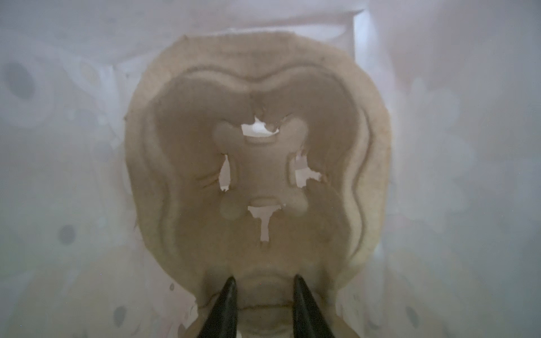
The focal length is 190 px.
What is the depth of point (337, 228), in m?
0.099
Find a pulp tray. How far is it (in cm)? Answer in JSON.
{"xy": [257, 87], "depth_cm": 7.9}
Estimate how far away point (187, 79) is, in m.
0.076
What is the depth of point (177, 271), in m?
0.092
